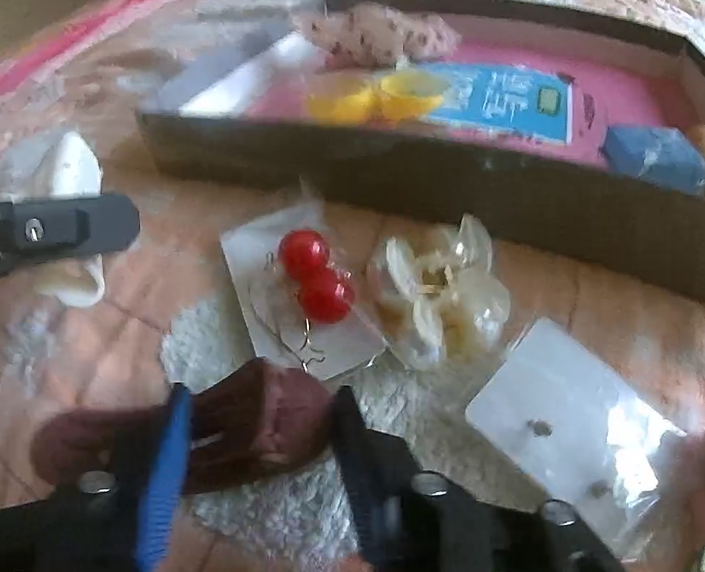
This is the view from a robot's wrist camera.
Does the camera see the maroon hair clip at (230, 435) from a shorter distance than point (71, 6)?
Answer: Yep
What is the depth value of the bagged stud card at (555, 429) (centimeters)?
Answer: About 11.4 centimeters
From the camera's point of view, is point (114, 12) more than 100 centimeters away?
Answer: Nope
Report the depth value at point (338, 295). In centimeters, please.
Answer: About 13.3 centimeters
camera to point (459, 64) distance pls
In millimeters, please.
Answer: About 257 millimeters
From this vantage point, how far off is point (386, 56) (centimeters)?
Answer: About 24.5 centimeters
